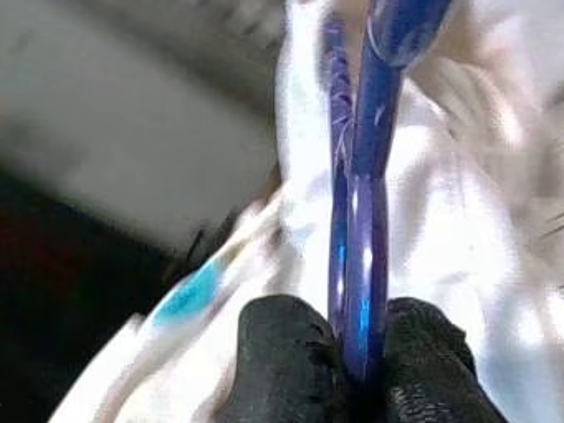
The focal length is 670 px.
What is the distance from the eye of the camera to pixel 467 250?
0.543ft

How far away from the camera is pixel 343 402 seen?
0.224ft

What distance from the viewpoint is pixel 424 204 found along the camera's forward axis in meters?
0.175

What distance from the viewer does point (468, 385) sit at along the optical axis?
70 millimetres

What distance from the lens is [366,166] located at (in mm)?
88

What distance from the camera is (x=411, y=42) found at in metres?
0.074

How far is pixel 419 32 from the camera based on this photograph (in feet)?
0.239

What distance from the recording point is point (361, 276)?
82mm

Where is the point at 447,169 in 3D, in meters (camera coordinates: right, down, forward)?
(0.044, -0.011, 0.179)

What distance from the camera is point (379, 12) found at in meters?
0.074

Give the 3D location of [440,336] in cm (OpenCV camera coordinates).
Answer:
(1.9, 1.5, 8.0)
